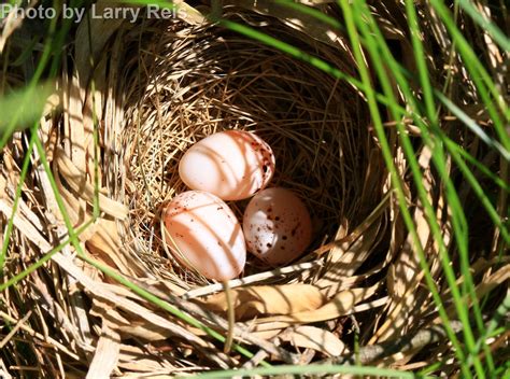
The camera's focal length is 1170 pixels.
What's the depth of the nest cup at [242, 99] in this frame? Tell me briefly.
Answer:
The distance between the lens and the nest cup at [242, 99] is 26.8cm.
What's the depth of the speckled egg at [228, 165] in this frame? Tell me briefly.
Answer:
The distance between the lens and the speckled egg at [228, 165] is 25.4cm.
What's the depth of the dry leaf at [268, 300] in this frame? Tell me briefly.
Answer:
The distance between the lens and the dry leaf at [268, 300] is 22.5cm.
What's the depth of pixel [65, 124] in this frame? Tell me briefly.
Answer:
The distance between the lens and pixel [65, 124] is 23.1cm.
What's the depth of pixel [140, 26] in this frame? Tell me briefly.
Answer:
The distance between the lens and pixel [140, 26] is 24.2cm.
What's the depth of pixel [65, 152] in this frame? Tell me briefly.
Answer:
The distance between the lens and pixel [65, 152] is 23.0cm.
